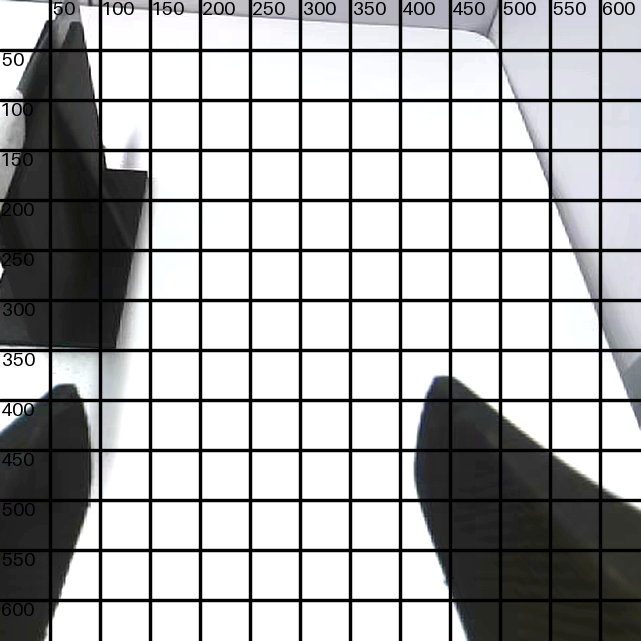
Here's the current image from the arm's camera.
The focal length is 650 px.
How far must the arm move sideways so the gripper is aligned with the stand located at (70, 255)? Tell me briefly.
That's 10.7 cm left.
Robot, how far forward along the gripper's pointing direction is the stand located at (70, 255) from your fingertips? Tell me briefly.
About 26.8 cm, forward only.
